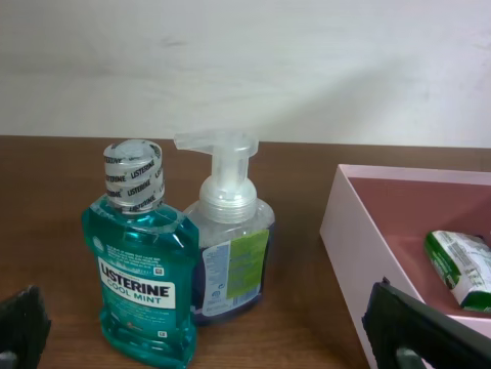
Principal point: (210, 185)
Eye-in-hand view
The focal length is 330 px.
If the gripper had to move its fingertip point to the green-and-white Dettol soap pack, what x, y, z displacement in centimeters along the camera axes (x right, y down, z forward) would that be?
24.6, 5.6, 19.6
